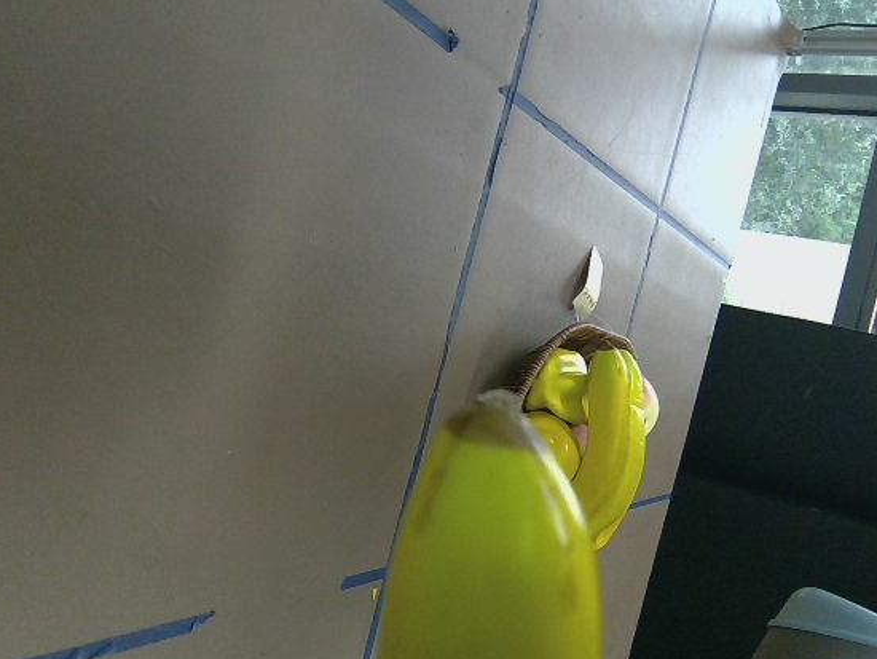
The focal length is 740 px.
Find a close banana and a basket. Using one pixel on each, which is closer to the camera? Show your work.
Close banana: at (491, 597), depth ≈ 15.4 cm
Basket: at (581, 337), depth ≈ 72.0 cm
Comparison: 15.4 < 72.0
Closer to the camera: close banana
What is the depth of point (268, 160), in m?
0.411
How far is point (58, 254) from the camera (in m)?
0.327
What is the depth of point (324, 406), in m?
0.492
